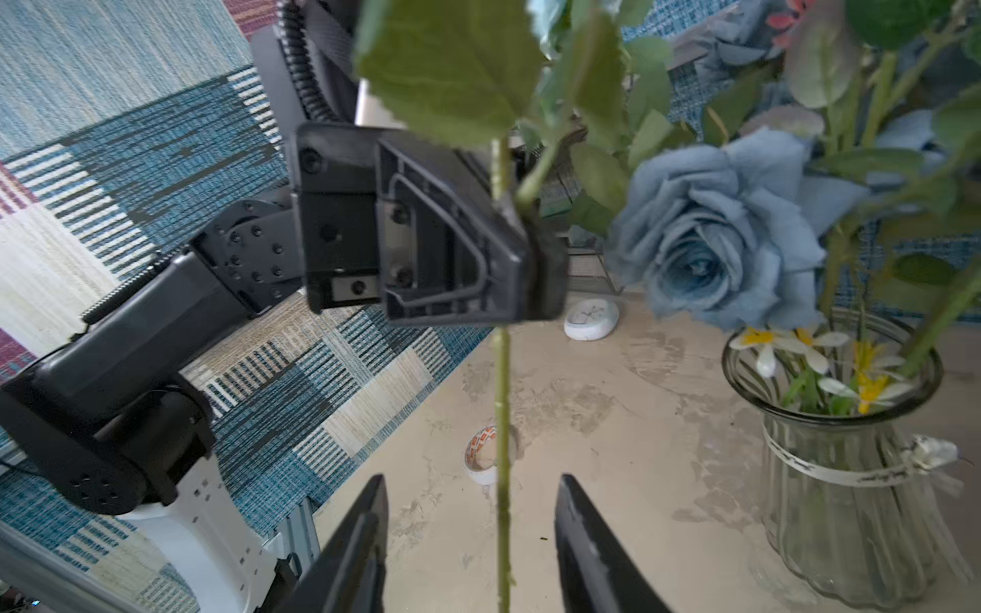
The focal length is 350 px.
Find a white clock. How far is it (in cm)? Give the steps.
Pixel: (590, 317)
Edge pixels: (565, 319), (618, 319)
Size in pixels = 618 - 565 = 53 px
Real size ≈ 10.5 cm
Depth = focal length × real size / size in pixels = 350 × 10.5 / 53 = 69.3 cm
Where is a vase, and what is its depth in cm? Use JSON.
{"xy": [853, 539], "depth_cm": 24.6}
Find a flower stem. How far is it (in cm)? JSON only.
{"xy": [890, 58], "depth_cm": 13.0}
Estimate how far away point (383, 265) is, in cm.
13.0
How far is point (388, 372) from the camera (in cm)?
84.0
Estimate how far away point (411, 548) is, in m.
0.524
